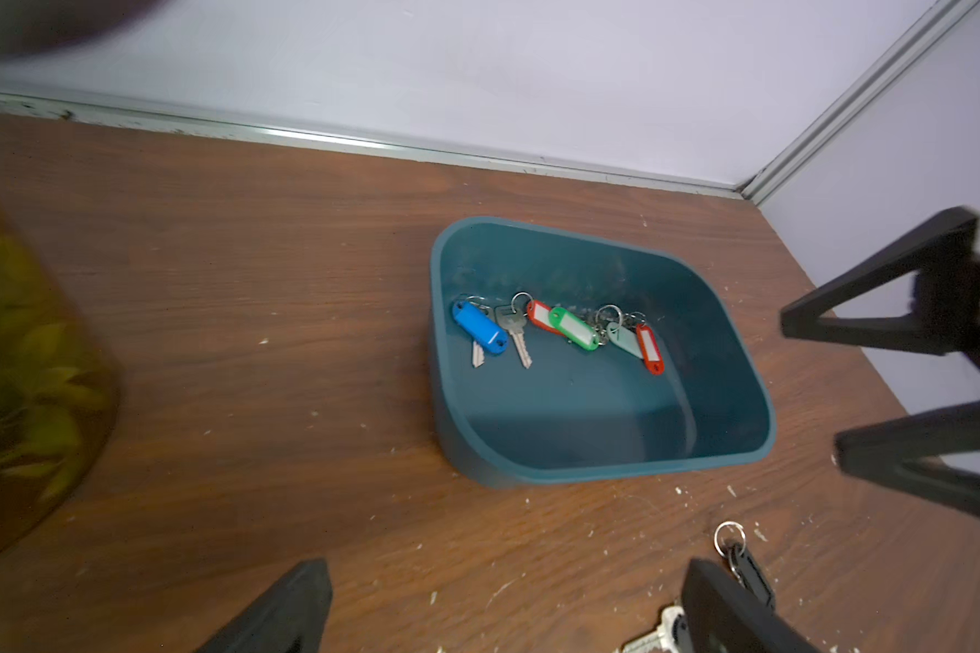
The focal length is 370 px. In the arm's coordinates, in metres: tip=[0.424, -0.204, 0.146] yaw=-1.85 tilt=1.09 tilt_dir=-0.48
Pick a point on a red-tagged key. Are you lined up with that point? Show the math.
Red-tagged key: pixel (646, 338)
Going straight down, the gripper lands at: (410, 593)
Gap right in the image ≈ 0.189 m
Gap up in the image ≈ 0.193 m
Image right, in the arm's axes = (cos(yaw), sin(yaw)) = (cos(-1.85), sin(-1.85)) = (-0.276, -0.961)
Image up, in the arm's axes = (-sin(yaw), cos(yaw)) = (0.961, -0.276)
Move = gap right × image right + gap up × image up = 0.189 × (-0.276, -0.961) + 0.193 × (0.961, -0.276) = (0.133, -0.235) m
Target = tip + move = (0.424, -0.204) + (0.133, -0.235) = (0.557, -0.439) m
Distance to move = √(0.133² + (-0.235)²) = 0.270 m
Lined up (within 0.02 m)? 0.270 ≥ 0.02, so no
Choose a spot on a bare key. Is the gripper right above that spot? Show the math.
Bare key: pixel (510, 319)
Going straight down, the gripper lands at: (410, 593)
Gap right in the image ≈ 0.055 m
Gap up in the image ≈ 0.178 m
Image right, in the arm's axes = (cos(yaw), sin(yaw)) = (cos(-1.85), sin(-1.85)) = (-0.276, -0.961)
Image up, in the arm's axes = (-sin(yaw), cos(yaw)) = (0.961, -0.276)
Move = gap right × image right + gap up × image up = 0.055 × (-0.276, -0.961) + 0.178 × (0.961, -0.276) = (0.156, -0.102) m
Target = tip + move = (0.424, -0.204) + (0.156, -0.102) = (0.580, -0.306) m
Distance to move = √(0.156² + (-0.102)²) = 0.186 m
Lined up (within 0.02 m)? 0.186 ≥ 0.02, so no
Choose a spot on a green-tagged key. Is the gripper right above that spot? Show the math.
Green-tagged key: pixel (565, 322)
Going straight down, the gripper lands at: (410, 593)
Gap right in the image ≈ 0.101 m
Gap up in the image ≈ 0.183 m
Image right, in the arm's axes = (cos(yaw), sin(yaw)) = (cos(-1.85), sin(-1.85)) = (-0.276, -0.961)
Image up, in the arm's axes = (-sin(yaw), cos(yaw)) = (0.961, -0.276)
Move = gap right × image right + gap up × image up = 0.101 × (-0.276, -0.961) + 0.183 × (0.961, -0.276) = (0.148, -0.148) m
Target = tip + move = (0.424, -0.204) + (0.148, -0.148) = (0.572, -0.352) m
Distance to move = √(0.148² + (-0.148)²) = 0.209 m
Lined up (within 0.02 m)? 0.209 ≥ 0.02, so no
